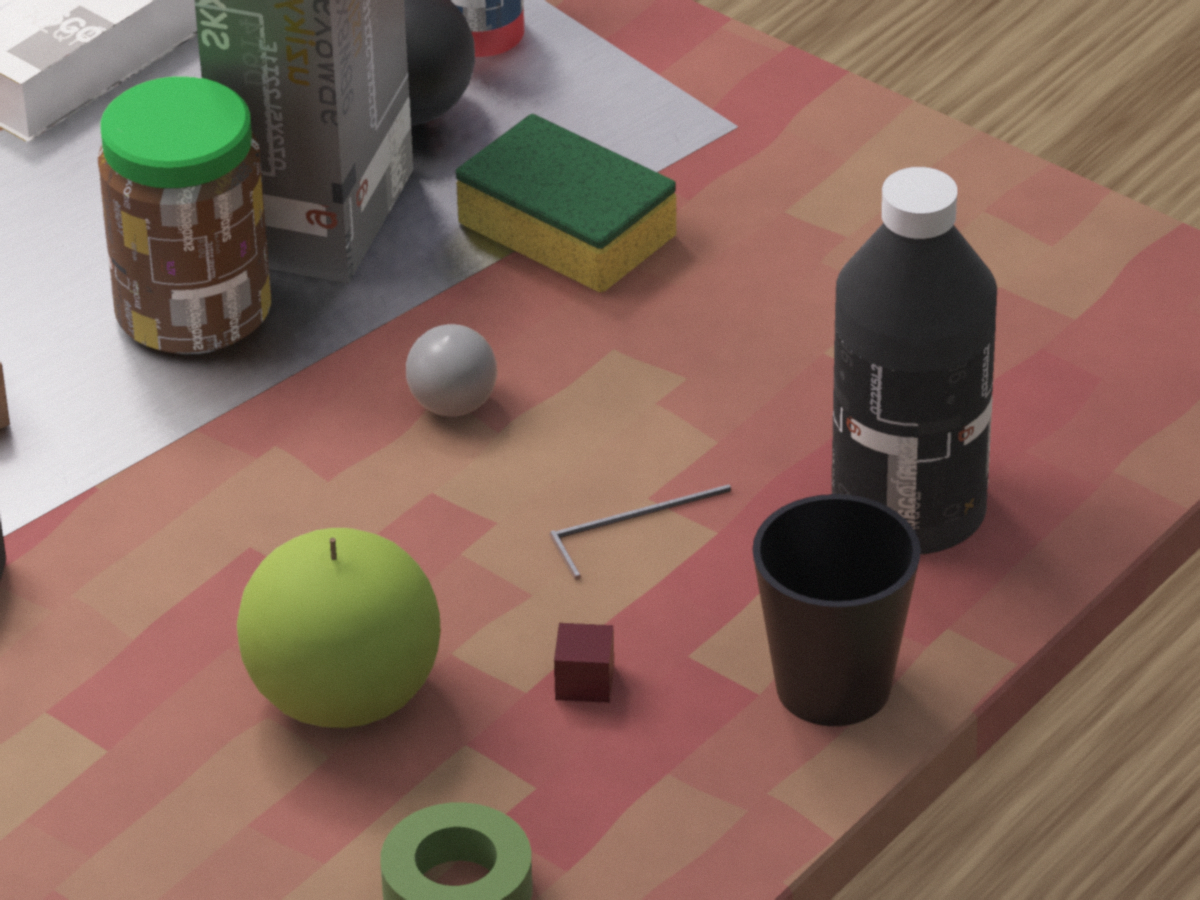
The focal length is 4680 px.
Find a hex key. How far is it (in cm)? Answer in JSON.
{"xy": [624, 517], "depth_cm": 198.3}
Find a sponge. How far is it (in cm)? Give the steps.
Location: (566, 202)
Edge pixels: (474, 156), (659, 247)
Size in the image = √((659 − 474)² + (247 − 156)²) = 206 px
True size ≈ 9.4 cm
Distance = focal length × true size ÷ size in the image = 4680 × 9.4 ÷ 206 = 213.6 cm
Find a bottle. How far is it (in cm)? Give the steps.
Location: (916, 365)
Edge pixels: (834, 358), (993, 362)
Size in the image = √((993 − 834)² + (362 − 358)²) = 159 px
True size ≈ 6.5 cm
Distance = focal length × true size ÷ size in the image = 4680 × 6.5 ÷ 159 = 191.3 cm
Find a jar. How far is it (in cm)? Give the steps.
Location: (184, 215)
Edge pixels: (171, 77), (194, 353)
Size in the image = √((194 − 171)² + (353 − 77)²) = 277 px
True size ≈ 12.2 cm
Distance = focal length × true size ÷ size in the image = 4680 × 12.2 ÷ 277 = 206.1 cm
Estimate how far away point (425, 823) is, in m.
1.824
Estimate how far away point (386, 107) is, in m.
2.112
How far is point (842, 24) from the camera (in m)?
3.481
